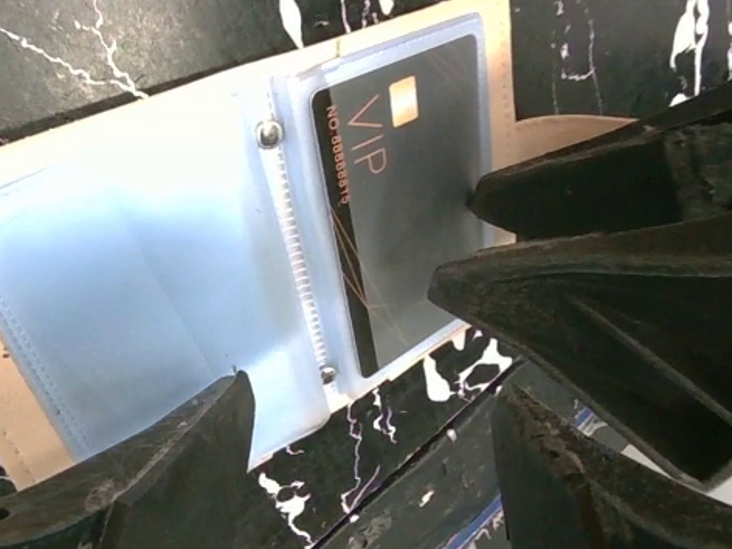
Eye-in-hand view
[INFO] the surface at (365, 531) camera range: 242 mm
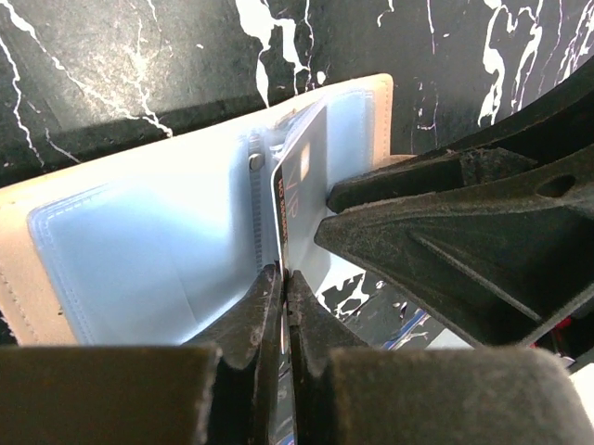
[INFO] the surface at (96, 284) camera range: 121 mm
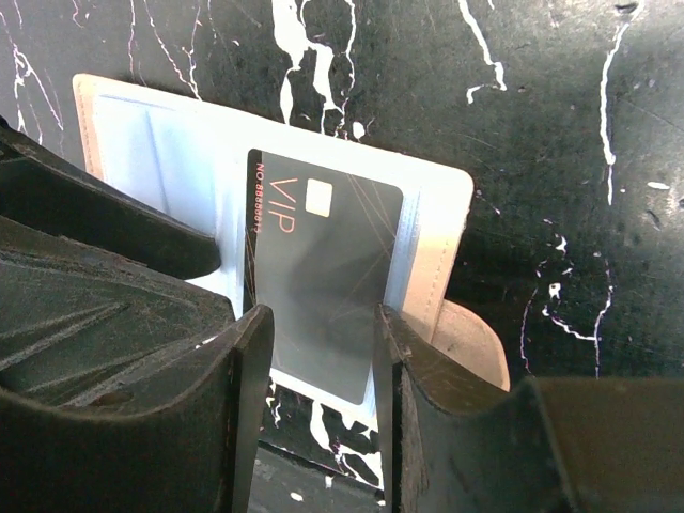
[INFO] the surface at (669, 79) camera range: 100 mm
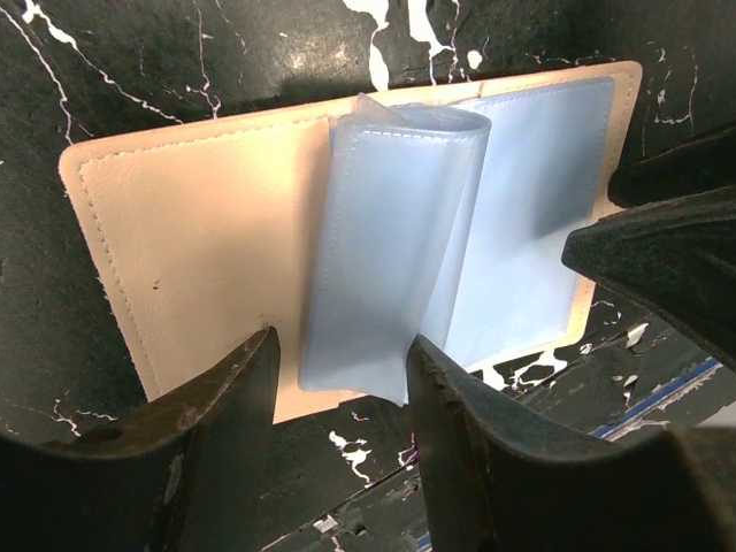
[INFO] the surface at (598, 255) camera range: 142 mm
